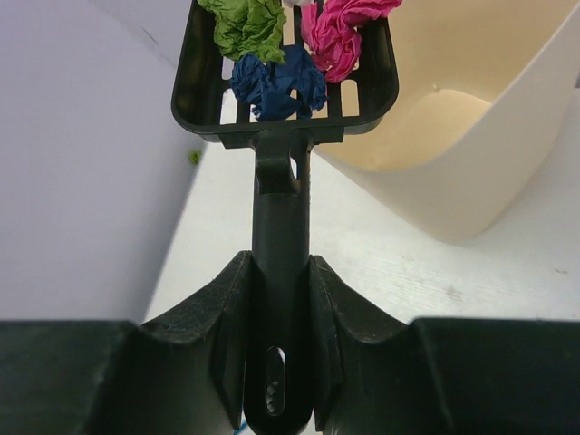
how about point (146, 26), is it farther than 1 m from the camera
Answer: no
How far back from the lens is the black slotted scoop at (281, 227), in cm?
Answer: ~13.0 cm
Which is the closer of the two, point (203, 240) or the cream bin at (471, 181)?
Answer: the cream bin at (471, 181)
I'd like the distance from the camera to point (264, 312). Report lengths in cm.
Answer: ~12.0 cm
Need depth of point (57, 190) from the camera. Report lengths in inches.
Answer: ~21.5 in
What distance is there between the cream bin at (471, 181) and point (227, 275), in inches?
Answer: ~8.0 in
